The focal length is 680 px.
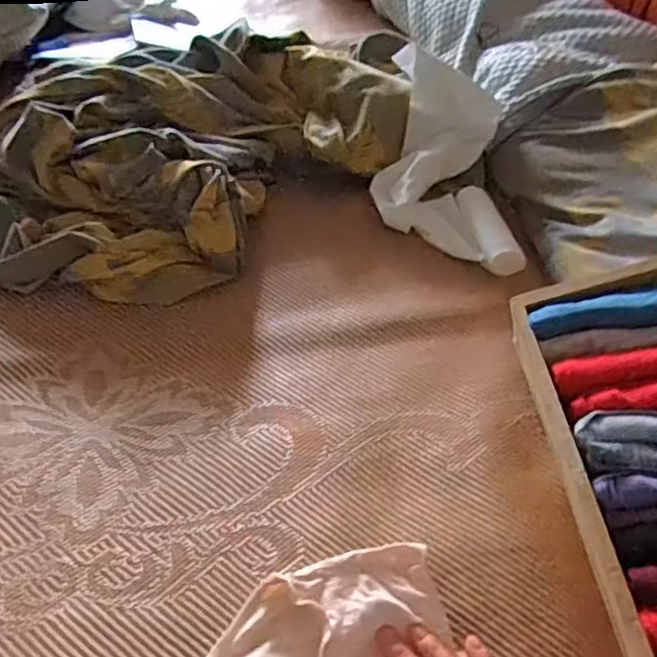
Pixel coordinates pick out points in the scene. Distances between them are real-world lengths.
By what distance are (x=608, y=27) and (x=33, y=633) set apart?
1.086 m

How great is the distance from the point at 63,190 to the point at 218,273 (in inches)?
9.23

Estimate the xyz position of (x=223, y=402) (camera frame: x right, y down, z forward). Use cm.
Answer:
(-10.5, 7.3, 67.6)

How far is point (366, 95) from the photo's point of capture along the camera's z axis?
92.2 centimetres

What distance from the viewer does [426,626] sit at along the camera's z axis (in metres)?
0.526

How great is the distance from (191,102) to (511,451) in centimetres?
59.3

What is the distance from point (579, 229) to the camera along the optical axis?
2.658 ft

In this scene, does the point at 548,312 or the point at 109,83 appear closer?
the point at 548,312

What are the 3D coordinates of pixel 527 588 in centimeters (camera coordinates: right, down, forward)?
(16.4, 21.3, 55.9)

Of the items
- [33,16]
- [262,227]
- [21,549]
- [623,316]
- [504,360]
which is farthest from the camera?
[33,16]

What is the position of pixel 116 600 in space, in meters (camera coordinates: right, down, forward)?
(-0.167, 0.214, 0.534)

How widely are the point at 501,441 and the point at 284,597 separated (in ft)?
0.849

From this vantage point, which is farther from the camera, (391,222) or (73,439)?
(391,222)

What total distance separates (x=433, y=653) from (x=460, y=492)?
0.149 m

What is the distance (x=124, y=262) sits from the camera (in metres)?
0.744

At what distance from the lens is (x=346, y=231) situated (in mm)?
863

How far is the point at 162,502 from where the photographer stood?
59.2 centimetres

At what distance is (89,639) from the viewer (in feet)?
1.697

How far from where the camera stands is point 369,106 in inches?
36.18

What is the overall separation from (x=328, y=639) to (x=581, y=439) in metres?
0.263

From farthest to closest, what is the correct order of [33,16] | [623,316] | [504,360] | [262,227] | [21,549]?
[33,16] → [262,227] → [504,360] → [623,316] → [21,549]

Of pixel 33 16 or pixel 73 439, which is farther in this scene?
pixel 33 16

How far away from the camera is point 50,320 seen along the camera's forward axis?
74.3 centimetres
